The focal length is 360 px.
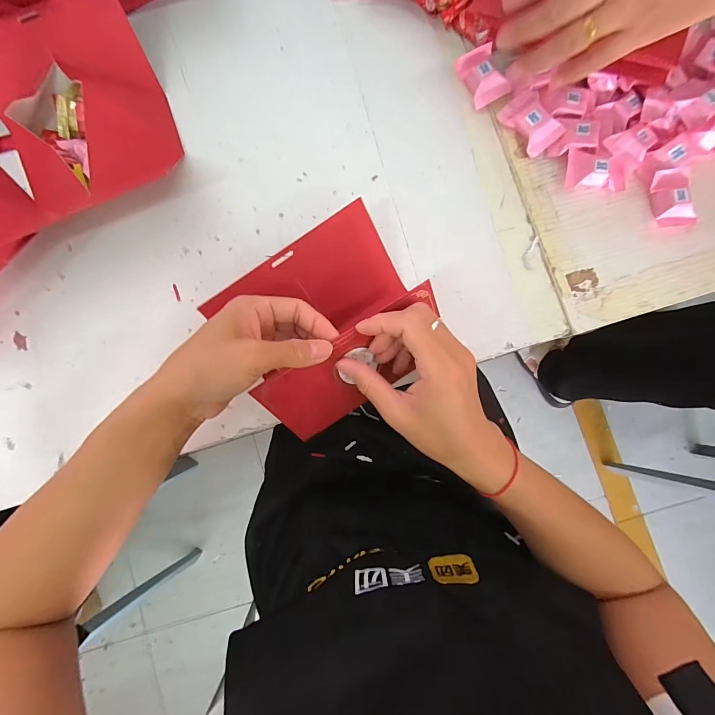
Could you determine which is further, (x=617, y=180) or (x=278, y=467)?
(x=278, y=467)

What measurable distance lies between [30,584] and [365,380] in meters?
0.254

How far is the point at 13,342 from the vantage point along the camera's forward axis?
1.149 ft

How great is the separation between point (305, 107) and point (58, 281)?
297 millimetres

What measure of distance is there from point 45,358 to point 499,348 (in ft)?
1.430

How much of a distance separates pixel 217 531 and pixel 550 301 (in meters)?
1.156

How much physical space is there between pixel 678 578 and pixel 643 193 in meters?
1.406

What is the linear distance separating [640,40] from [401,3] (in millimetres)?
236

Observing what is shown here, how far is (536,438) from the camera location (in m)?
1.024

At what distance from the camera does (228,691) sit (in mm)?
207

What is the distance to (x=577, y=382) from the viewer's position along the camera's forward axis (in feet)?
2.811

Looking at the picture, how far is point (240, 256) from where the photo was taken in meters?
0.343

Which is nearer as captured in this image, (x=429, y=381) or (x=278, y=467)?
(x=429, y=381)

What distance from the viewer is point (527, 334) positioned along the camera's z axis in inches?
12.65

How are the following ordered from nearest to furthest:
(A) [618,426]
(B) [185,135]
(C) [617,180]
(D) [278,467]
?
(C) [617,180] → (B) [185,135] → (D) [278,467] → (A) [618,426]

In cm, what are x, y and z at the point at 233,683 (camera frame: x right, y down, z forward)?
(-7.3, 19.3, 21.1)

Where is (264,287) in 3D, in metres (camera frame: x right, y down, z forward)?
(-0.075, -0.057, 0.287)

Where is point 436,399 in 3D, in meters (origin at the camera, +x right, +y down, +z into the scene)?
(0.052, 0.027, 0.232)

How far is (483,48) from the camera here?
0.329m

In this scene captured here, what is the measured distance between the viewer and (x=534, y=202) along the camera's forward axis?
1.088ft

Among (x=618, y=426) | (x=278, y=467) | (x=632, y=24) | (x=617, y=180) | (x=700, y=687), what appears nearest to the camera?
(x=700, y=687)

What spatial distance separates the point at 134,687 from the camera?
1.114 metres

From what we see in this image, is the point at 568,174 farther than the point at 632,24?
Yes
